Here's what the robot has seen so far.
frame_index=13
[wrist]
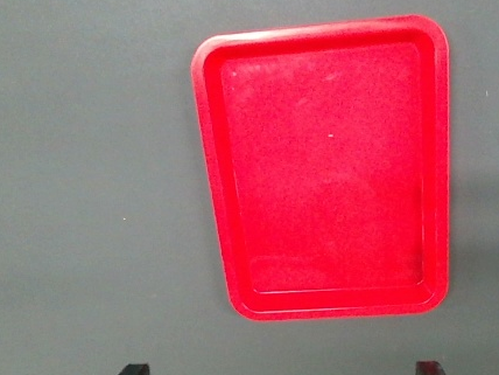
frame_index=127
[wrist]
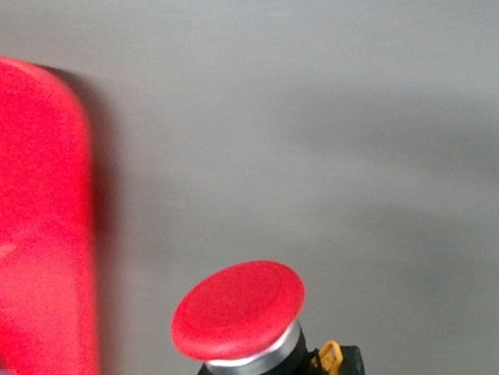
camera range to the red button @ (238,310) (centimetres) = 11.7
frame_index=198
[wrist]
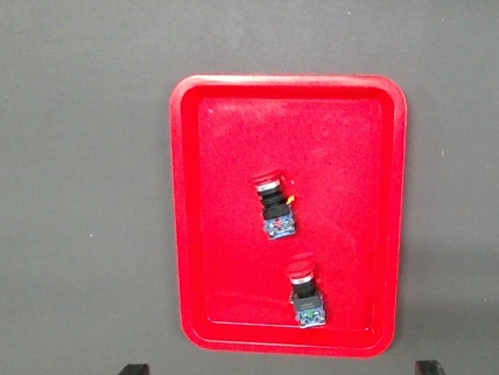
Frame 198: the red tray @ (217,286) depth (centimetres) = 57.9
